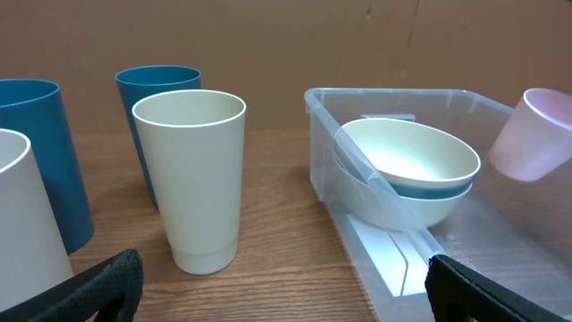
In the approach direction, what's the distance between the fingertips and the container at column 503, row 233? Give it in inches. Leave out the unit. 8.6
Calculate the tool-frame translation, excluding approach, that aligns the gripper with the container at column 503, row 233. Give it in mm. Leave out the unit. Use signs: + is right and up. (276, -172)
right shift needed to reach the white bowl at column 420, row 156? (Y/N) Y
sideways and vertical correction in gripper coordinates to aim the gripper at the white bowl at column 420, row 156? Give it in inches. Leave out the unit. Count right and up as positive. (7.5, -4.1)
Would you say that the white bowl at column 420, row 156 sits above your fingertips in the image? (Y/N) Y
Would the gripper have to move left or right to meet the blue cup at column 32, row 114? left
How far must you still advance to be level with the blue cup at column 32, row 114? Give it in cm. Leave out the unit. 15.4
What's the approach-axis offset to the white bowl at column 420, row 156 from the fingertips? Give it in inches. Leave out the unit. 12.0
